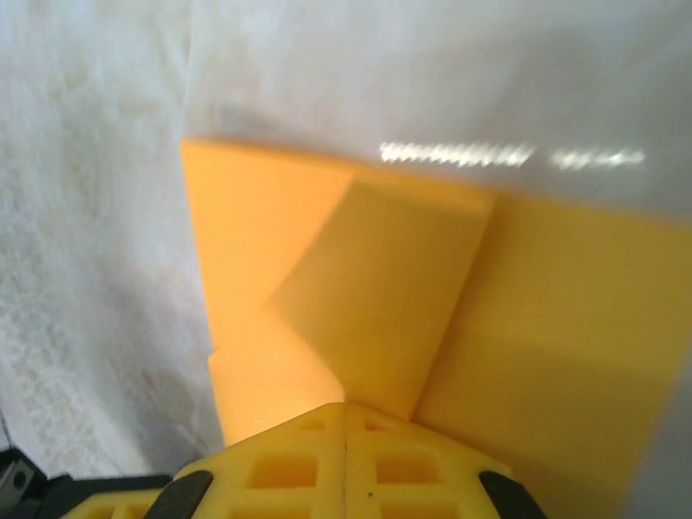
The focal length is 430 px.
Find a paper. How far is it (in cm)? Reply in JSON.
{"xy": [270, 216], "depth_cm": 9.0}
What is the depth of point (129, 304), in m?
0.16
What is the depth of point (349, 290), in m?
0.08
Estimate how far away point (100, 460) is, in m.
0.26
